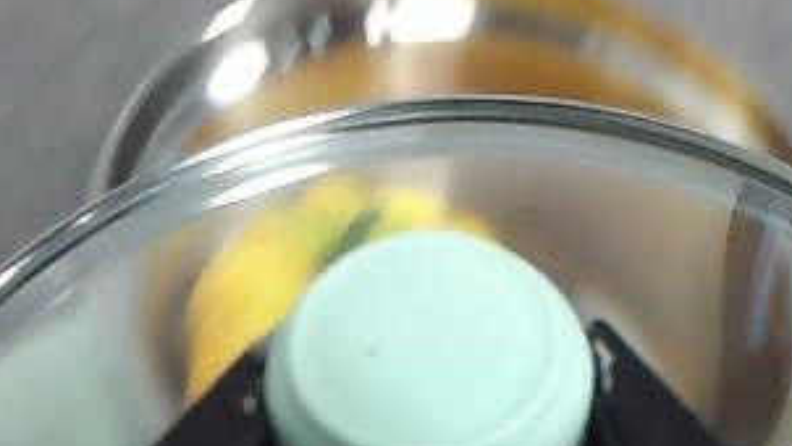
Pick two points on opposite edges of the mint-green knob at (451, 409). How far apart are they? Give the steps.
Physical size ≈ 2.7 cm
Edge pixels: (271, 409), (588, 409)
Size in pixels = 588 - 271 = 317 px
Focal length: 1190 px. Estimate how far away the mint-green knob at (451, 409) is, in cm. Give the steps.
Distance from the camera = focal length * physical size / size in pixels = 1190 * 2.7 / 317 = 10.1 cm
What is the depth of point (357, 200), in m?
0.17
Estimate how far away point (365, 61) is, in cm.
29.1
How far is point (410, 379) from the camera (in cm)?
10.3
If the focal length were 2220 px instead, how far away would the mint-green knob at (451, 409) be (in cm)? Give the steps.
Distance from the camera = focal length * physical size / size in pixels = 2220 * 2.7 / 317 = 18.9 cm
